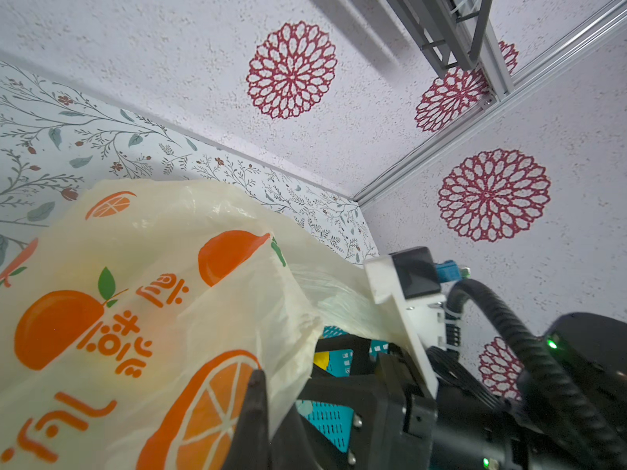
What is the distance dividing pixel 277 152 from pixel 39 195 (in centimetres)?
46.0

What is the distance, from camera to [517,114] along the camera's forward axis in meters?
0.692

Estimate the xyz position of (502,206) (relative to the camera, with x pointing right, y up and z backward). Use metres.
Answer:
(0.426, 0.062, -0.687)

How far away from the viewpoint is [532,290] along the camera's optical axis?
2.086 feet

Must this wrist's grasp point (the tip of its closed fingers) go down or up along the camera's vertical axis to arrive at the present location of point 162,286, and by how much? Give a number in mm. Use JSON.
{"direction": "up", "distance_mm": 21}

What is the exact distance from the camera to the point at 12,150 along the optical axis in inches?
9.23

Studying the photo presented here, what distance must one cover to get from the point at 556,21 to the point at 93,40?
0.813m

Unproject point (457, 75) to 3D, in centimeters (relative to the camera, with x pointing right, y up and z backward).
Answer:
(30.4, 32.4, -62.6)

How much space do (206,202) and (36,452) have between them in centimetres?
15.9

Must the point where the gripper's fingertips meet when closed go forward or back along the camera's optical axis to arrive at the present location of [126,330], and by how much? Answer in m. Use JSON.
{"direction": "forward", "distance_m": 0.032}

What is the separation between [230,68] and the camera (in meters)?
0.429

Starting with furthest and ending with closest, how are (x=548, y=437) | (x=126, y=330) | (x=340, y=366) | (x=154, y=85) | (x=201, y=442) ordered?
(x=154, y=85) → (x=340, y=366) → (x=548, y=437) → (x=126, y=330) → (x=201, y=442)

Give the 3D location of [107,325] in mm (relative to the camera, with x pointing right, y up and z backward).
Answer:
(-110, -45, -125)

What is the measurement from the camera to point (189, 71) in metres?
0.406

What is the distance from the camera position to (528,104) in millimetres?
681

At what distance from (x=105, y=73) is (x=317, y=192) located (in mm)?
489

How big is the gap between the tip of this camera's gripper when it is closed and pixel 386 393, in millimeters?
83

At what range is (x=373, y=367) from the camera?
240mm

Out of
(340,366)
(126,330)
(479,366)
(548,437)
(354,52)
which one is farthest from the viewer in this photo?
(479,366)

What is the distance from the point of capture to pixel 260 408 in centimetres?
6.9

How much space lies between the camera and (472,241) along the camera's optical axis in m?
0.715

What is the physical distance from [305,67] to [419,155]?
1.467 feet

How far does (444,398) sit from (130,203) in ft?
0.842

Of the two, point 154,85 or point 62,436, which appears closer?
point 62,436

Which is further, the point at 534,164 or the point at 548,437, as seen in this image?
the point at 534,164

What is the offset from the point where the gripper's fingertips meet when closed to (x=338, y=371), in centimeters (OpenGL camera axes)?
(3.8, -7.1, -16.4)

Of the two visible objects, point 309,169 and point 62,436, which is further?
point 309,169
